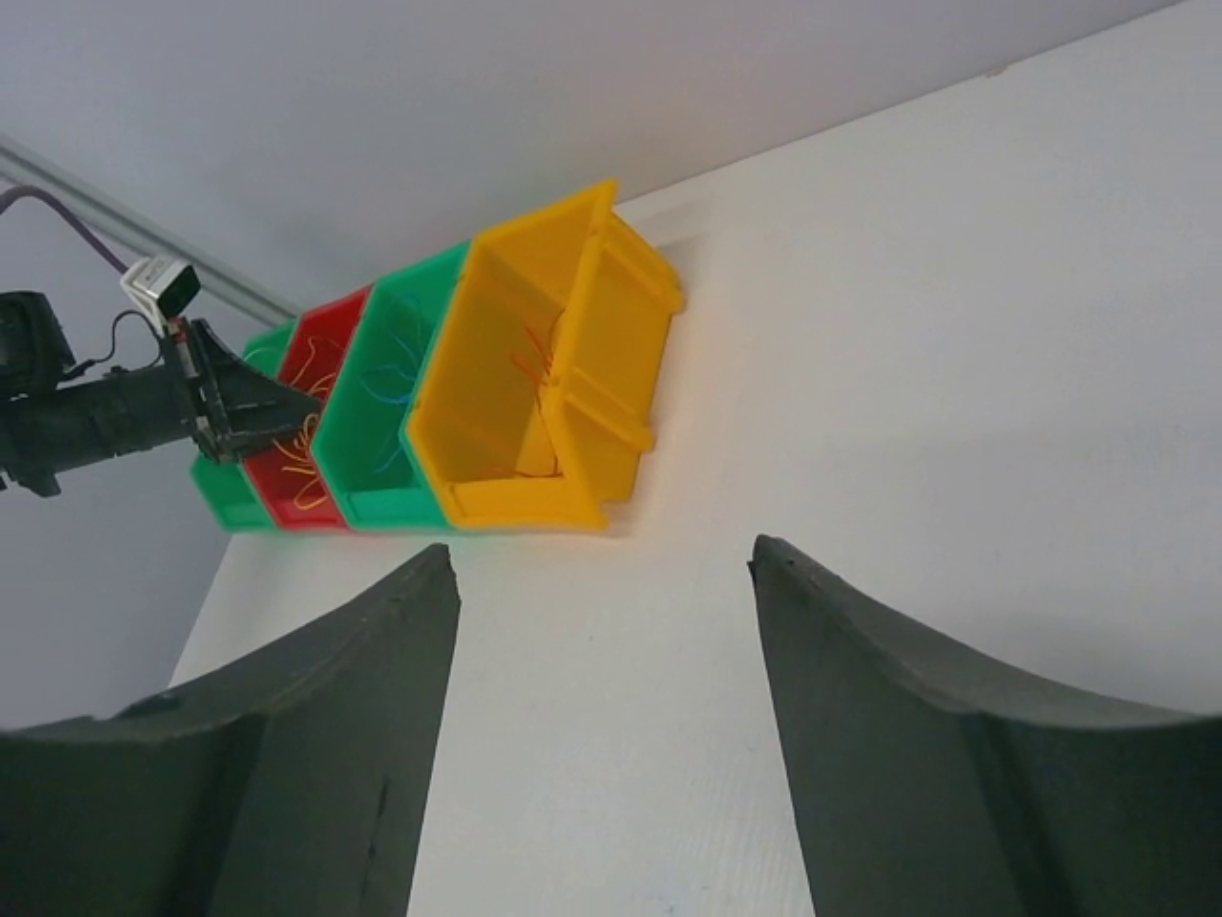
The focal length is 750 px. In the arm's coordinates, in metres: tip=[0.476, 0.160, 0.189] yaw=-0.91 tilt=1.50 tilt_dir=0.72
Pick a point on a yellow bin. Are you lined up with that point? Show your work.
Yellow bin: pixel (527, 425)
Spot straight below the gripper: (924, 732)
Error right in the picture ≈ -0.198 m
Error up in the picture ≈ 0.220 m
Picture right, in the arm's axes = (cos(yaw), sin(yaw)) = (cos(-0.91), sin(-0.91)) = (0.614, -0.790)
Picture up, in the arm's axes = (-sin(yaw), cos(yaw)) = (0.790, 0.614)
Move = error right * picture right + error up * picture up = -0.198 * (0.614, -0.790) + 0.220 * (0.790, 0.614) = (0.052, 0.291) m
New position = tip + move = (0.476, 0.160) + (0.052, 0.291) = (0.528, 0.451) m
Distance to move = sqrt(0.052^2 + 0.291^2) = 0.296 m
Lined up (within 0.02 m)? 0.296 >= 0.02, so no
